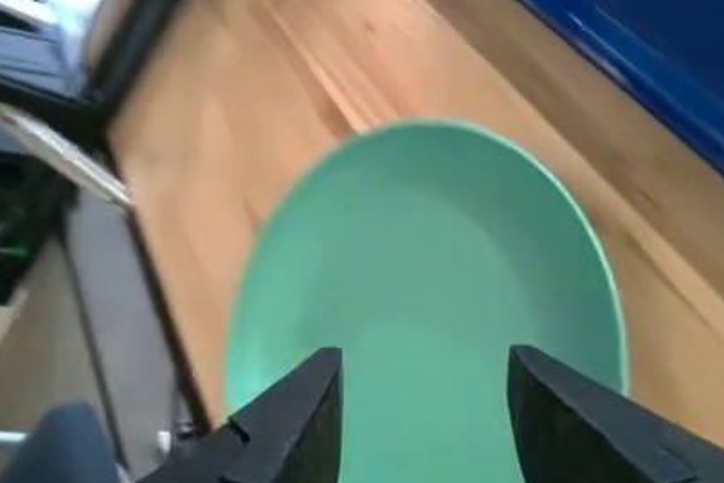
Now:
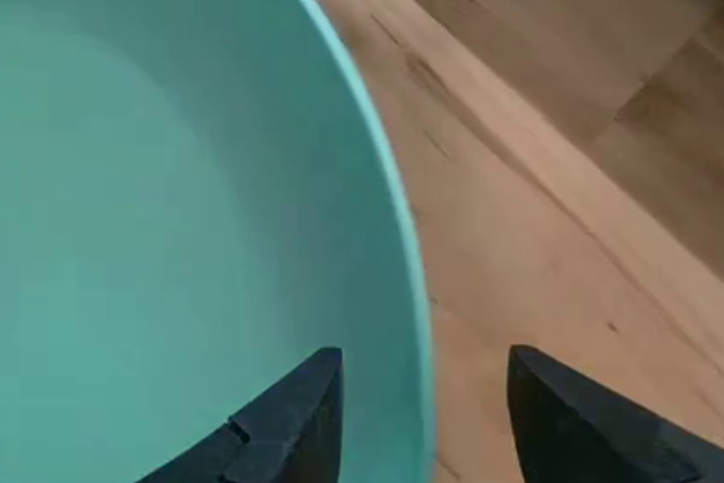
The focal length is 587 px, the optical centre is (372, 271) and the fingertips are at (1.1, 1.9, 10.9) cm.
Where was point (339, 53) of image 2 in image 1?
[588, 228]
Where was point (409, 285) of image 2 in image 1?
[619, 360]
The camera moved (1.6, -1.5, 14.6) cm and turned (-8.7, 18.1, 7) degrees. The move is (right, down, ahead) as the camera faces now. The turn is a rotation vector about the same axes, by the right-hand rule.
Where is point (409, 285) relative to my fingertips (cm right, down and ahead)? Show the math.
Same point in image 1: (619, 360)
Lens distortion: small, but there's too little parallax to triangulate reliably
Depth by eye ≈ 11.8 cm
Right of the camera = (x - centre x) · depth / focal length = (409 - 372) · 11.8 / 587 = 0.7 cm
Down from the camera = (y - centre y) · depth / focal length = (285 - 271) · 11.8 / 587 = 0.3 cm
Offset = (right, down, depth) - fingertips = (0.7, 0.3, 11.8) - (1.1, 1.9, 10.9) = (-0.4, -1.6, 0.9) cm
If I closed now, would that point be between the fingertips? maybe
